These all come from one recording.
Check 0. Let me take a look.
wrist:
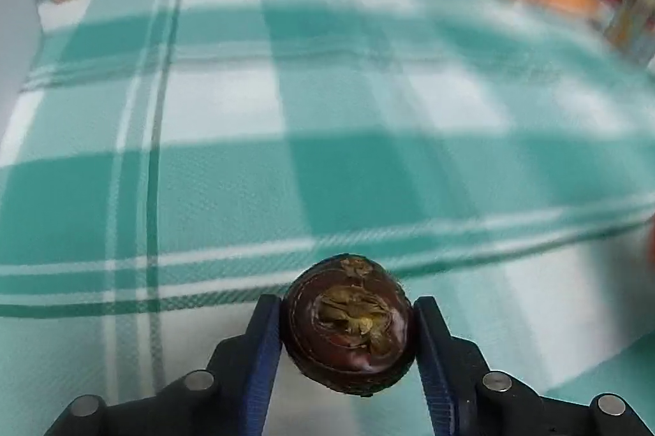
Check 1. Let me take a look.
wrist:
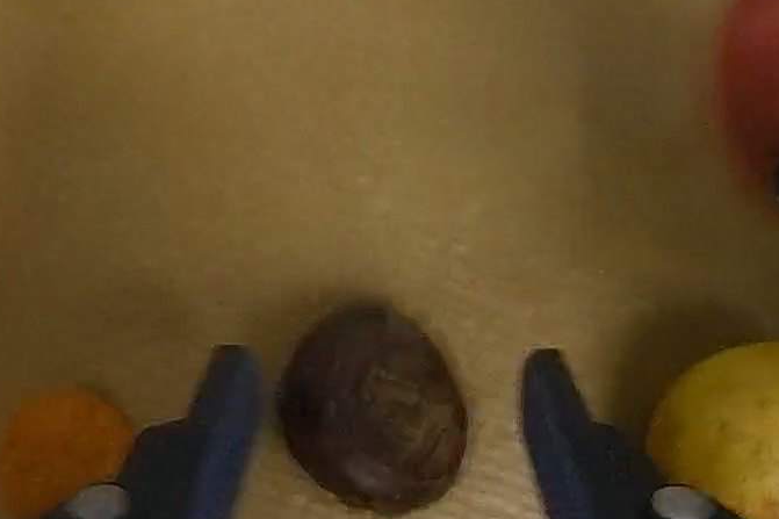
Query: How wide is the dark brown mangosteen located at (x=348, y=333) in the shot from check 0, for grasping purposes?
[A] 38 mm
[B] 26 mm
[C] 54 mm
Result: A
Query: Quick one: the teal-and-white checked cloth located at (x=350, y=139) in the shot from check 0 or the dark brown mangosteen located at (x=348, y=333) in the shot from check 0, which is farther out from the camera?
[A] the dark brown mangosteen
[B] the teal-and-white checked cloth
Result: B
